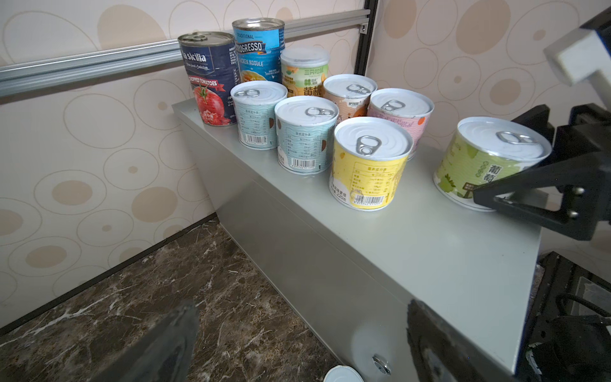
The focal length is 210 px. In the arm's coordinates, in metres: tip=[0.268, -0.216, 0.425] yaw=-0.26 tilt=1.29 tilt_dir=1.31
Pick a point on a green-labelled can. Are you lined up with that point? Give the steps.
Green-labelled can: at (495, 147)
Going straight down, the gripper lands: below the picture
Gap right in the picture ≈ 0.177 m
Gap up in the picture ≈ 0.130 m
Picture right, in the arm's axes = (cos(yaw), sin(yaw)) = (cos(-0.26), sin(-0.26)) = (0.966, -0.257)
Picture up, in the arm's axes = (-sin(yaw), cos(yaw)) = (0.257, 0.966)
Move = gap right × picture right + gap up × picture up = 0.177 × (0.966, -0.257) + 0.130 × (0.257, 0.966) = (0.204, 0.080) m
New position = tip + move = (0.268, -0.216) + (0.204, 0.080) = (0.472, -0.136) m
Distance to move = √(0.204² + 0.080²) = 0.219 m
Lined up (within 0.02 m)? 0.219 ≥ 0.02, so no
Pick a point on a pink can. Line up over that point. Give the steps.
Pink can: at (397, 105)
Going straight down, the gripper lands: below the picture
Gap right in the picture ≈ 0.120 m
Gap up in the picture ≈ 0.222 m
Picture right, in the arm's axes = (cos(yaw), sin(yaw)) = (cos(-0.26), sin(-0.26)) = (0.966, -0.257)
Picture up, in the arm's axes = (-sin(yaw), cos(yaw)) = (0.257, 0.966)
Move = gap right × picture right + gap up × picture up = 0.120 × (0.966, -0.257) + 0.222 × (0.257, 0.966) = (0.173, 0.184) m
New position = tip + move = (0.268, -0.216) + (0.173, 0.184) = (0.441, -0.032) m
Distance to move = √(0.173² + 0.184²) = 0.253 m
Lined up before the move (within 0.02 m)? 0.253 ≥ 0.02, so no
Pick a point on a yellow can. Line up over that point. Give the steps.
Yellow can: at (372, 146)
Going straight down, the gripper lands: below the picture
Gap right in the picture ≈ 0.068 m
Gap up in the picture ≈ 0.138 m
Picture right, in the arm's axes = (cos(yaw), sin(yaw)) = (cos(-0.26), sin(-0.26)) = (0.966, -0.257)
Picture up, in the arm's axes = (-sin(yaw), cos(yaw)) = (0.257, 0.966)
Move = gap right × picture right + gap up × picture up = 0.068 × (0.966, -0.257) + 0.138 × (0.257, 0.966) = (0.101, 0.116) m
New position = tip + move = (0.268, -0.216) + (0.101, 0.116) = (0.369, -0.100) m
Distance to move = √(0.101² + 0.116²) = 0.154 m
Lined up before the move (within 0.02 m)? 0.154 ≥ 0.02, so no
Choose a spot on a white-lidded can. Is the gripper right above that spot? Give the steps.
White-lidded can: at (255, 96)
Going straight down, the gripper lands: below the picture
Gap right in the picture ≈ -0.058 m
Gap up in the picture ≈ 0.252 m
Picture right, in the arm's axes = (cos(yaw), sin(yaw)) = (cos(-0.26), sin(-0.26)) = (0.966, -0.257)
Picture up, in the arm's axes = (-sin(yaw), cos(yaw)) = (0.257, 0.966)
Move = gap right × picture right + gap up × picture up = -0.058 × (0.966, -0.257) + 0.252 × (0.257, 0.966) = (0.009, 0.258) m
New position = tip + move = (0.268, -0.216) + (0.009, 0.258) = (0.277, 0.042) m
Distance to move = √(0.009² + 0.258²) = 0.258 m
Lined up (within 0.02 m)? 0.258 ≥ 0.02, so no
